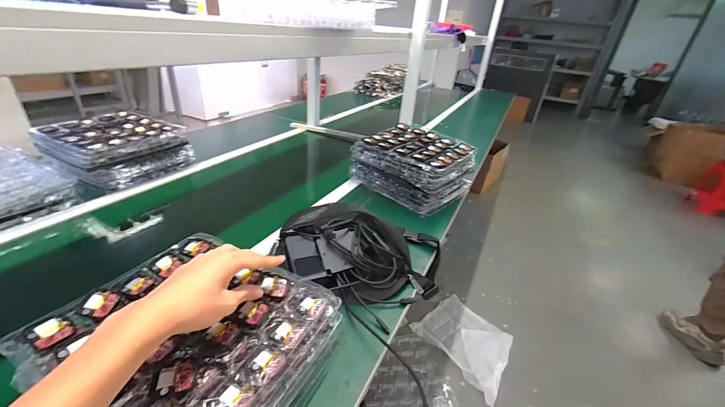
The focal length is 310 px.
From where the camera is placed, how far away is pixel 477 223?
7.022ft

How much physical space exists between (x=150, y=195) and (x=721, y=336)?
2.25 m

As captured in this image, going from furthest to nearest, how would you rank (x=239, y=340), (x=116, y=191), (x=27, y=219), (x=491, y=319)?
(x=491, y=319) → (x=116, y=191) → (x=27, y=219) → (x=239, y=340)

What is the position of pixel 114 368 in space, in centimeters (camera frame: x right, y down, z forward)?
(-19.0, 12.6, 23.9)

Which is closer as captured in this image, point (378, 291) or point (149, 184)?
point (378, 291)

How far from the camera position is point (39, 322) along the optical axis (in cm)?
36.8

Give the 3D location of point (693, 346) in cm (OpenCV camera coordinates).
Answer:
(136.0, 58.8, 128.9)

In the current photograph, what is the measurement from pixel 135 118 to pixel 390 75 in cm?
174.8

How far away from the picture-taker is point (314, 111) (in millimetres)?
1418

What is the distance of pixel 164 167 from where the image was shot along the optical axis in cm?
90.8

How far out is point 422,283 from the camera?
617 mm

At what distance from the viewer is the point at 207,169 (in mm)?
1066

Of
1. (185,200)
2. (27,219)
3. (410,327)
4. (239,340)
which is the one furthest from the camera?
(410,327)

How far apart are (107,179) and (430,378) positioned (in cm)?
121.1

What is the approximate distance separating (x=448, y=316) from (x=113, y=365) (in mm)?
1454

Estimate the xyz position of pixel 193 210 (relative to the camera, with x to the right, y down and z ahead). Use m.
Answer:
(-0.577, 0.026, 1.073)

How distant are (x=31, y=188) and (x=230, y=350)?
69.2 centimetres

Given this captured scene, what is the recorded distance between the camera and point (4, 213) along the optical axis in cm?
64.6

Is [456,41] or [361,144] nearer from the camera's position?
[361,144]

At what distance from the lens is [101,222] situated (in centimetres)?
80.7

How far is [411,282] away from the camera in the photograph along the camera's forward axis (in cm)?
61.0

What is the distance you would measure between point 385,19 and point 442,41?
800 millimetres
